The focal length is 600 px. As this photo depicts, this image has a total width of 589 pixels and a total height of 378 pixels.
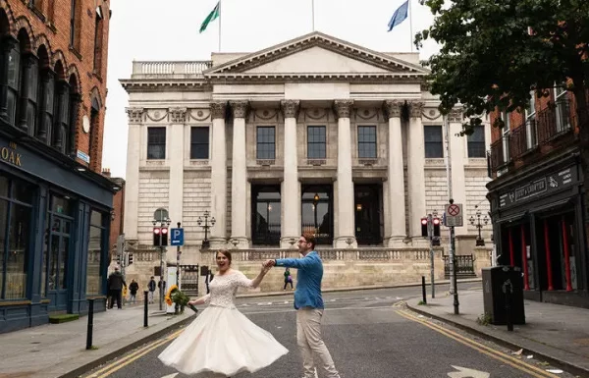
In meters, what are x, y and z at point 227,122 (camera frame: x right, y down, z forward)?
(-5.59, -5.55, 49.56)

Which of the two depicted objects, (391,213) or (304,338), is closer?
(304,338)

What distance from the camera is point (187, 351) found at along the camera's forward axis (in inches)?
277

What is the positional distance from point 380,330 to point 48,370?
7.82 m

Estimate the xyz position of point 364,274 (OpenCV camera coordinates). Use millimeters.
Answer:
(4846, 5896, 41125)

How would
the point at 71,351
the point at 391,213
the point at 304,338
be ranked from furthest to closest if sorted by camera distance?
the point at 391,213, the point at 71,351, the point at 304,338

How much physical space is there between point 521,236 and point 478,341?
11.3 meters

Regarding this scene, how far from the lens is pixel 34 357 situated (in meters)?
10.6

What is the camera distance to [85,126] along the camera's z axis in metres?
21.2

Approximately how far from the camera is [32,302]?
16234 millimetres

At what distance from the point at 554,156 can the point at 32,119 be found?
15603 millimetres

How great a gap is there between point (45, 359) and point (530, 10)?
10.2 m

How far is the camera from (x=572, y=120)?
682 inches

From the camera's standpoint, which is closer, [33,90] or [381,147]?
[33,90]

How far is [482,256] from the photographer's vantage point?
42.4 m

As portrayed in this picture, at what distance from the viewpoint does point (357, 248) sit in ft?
140

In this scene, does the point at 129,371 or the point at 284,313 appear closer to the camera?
the point at 129,371

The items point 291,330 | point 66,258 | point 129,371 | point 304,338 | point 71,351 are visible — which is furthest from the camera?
point 66,258

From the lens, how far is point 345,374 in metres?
8.70

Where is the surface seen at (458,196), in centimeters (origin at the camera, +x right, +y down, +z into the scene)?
(1353, 65, 4903)

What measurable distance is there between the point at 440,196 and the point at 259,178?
588 inches

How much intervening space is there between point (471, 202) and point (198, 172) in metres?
22.9

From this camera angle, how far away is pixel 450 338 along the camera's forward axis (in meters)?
12.6
